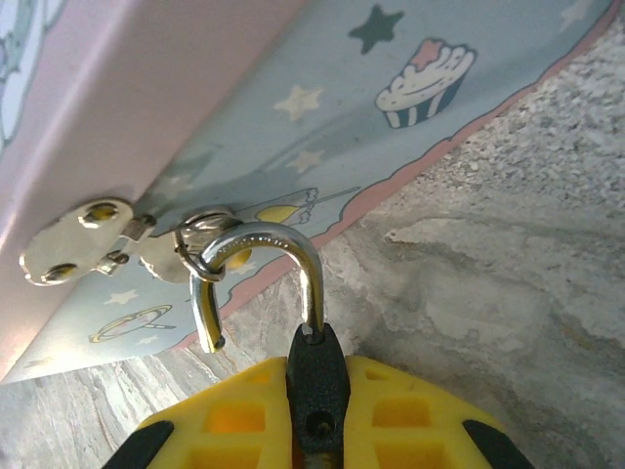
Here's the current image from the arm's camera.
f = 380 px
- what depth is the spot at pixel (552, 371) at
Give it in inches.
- 2.9in.
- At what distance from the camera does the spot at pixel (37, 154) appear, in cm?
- 4.4cm.
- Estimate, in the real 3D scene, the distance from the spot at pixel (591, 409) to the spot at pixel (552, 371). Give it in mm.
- 8mm.
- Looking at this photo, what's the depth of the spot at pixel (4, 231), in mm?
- 50mm.
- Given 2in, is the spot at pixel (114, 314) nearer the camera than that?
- No.
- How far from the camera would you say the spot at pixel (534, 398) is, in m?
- 0.075m.
